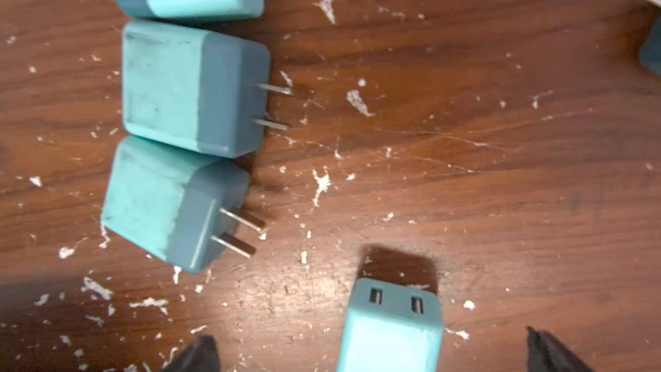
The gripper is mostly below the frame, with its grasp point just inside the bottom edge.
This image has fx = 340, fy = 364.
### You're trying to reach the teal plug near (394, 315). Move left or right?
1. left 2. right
2.

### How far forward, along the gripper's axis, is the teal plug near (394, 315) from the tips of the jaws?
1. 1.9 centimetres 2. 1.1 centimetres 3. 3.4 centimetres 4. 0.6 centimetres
3.

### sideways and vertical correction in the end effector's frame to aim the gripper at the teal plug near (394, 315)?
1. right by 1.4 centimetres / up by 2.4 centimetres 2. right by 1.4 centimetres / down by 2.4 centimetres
2.

